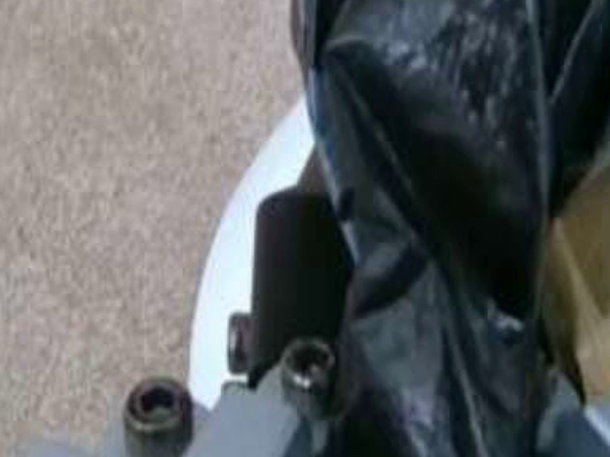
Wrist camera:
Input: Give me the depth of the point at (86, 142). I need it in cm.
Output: 48.7 centimetres
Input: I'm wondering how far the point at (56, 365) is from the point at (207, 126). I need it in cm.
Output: 15.3 centimetres
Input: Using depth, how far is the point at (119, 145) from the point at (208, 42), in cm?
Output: 8.9 centimetres
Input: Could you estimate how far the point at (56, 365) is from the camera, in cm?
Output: 43.6 centimetres
